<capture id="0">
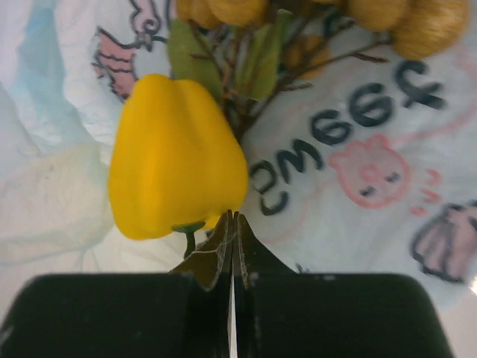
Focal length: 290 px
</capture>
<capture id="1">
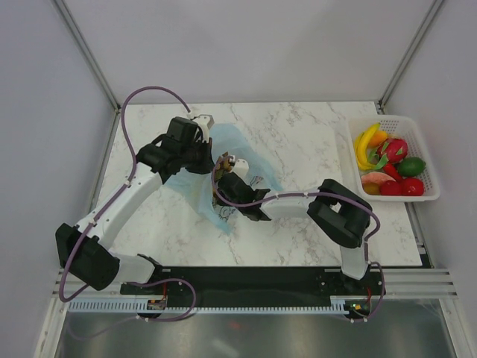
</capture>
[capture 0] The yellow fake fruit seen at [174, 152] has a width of 68 millimeters.
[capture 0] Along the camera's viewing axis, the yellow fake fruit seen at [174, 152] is 135 millimeters out.
